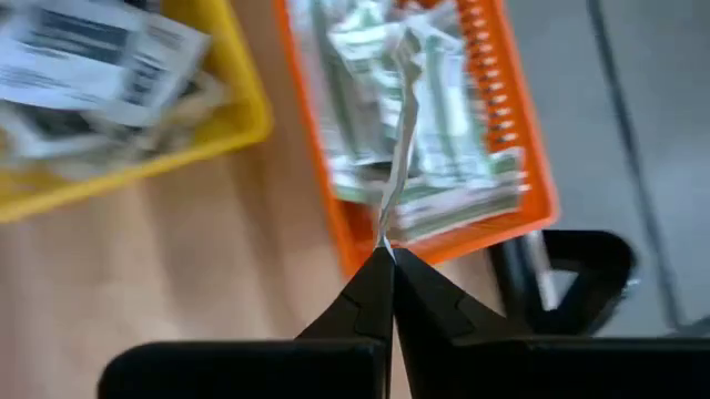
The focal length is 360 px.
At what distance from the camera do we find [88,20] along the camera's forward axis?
0.469 feet

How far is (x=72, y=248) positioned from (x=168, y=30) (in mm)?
112

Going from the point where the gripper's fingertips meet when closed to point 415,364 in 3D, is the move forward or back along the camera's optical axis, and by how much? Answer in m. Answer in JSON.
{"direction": "back", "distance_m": 0.031}

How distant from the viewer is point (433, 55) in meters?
0.17

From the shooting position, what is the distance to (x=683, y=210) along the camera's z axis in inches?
57.96

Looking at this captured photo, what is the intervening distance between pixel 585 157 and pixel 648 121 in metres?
0.39

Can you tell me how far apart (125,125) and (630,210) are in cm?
168.8

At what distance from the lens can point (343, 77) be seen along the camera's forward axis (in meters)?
0.16

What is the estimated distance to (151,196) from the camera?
0.18 m

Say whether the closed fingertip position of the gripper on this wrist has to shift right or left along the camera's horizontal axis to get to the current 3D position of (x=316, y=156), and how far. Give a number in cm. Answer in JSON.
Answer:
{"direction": "left", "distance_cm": 2.9}

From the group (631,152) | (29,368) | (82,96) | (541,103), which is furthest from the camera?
(631,152)

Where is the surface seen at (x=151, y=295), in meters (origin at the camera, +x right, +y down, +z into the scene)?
(-0.104, 0.048, 0.177)

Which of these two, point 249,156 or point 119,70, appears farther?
point 249,156

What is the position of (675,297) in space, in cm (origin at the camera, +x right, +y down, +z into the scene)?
(125.0, 39.6, 141.2)

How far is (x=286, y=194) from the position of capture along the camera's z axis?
0.20 m

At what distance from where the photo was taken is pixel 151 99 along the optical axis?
14.8 centimetres

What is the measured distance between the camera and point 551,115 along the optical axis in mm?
1321

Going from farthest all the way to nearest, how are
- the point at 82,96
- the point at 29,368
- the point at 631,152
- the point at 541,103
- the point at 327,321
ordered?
the point at 631,152, the point at 541,103, the point at 29,368, the point at 82,96, the point at 327,321

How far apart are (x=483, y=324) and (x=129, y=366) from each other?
0.168ft

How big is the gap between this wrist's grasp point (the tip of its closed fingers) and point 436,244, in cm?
6.5

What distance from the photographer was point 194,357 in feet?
0.11

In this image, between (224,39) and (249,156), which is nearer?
(224,39)

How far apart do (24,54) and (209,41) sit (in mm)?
67

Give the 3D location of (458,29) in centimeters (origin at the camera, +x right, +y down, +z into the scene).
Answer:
(5.2, -9.0, 18.9)

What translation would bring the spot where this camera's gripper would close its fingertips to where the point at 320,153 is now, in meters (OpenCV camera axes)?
(-0.027, -0.037, 0.038)

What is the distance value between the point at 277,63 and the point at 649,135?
1762mm

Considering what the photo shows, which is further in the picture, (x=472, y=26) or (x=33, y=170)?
(x=472, y=26)
